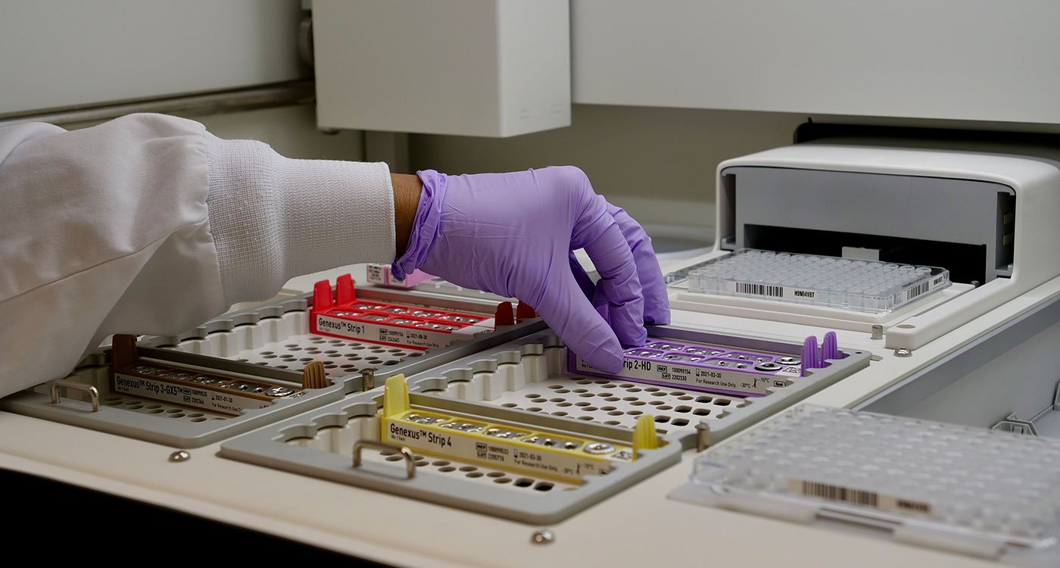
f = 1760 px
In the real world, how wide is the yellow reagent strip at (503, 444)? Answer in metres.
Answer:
0.017 metres.
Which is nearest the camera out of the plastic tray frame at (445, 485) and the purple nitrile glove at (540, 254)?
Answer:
The plastic tray frame.
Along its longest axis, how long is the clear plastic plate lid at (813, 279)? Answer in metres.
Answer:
0.139 metres.
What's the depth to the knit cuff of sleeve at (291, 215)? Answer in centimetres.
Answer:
76.0 centimetres.
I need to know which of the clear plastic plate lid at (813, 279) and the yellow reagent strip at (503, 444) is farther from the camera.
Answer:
The clear plastic plate lid.
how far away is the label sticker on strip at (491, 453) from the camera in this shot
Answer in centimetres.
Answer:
67.6 centimetres.
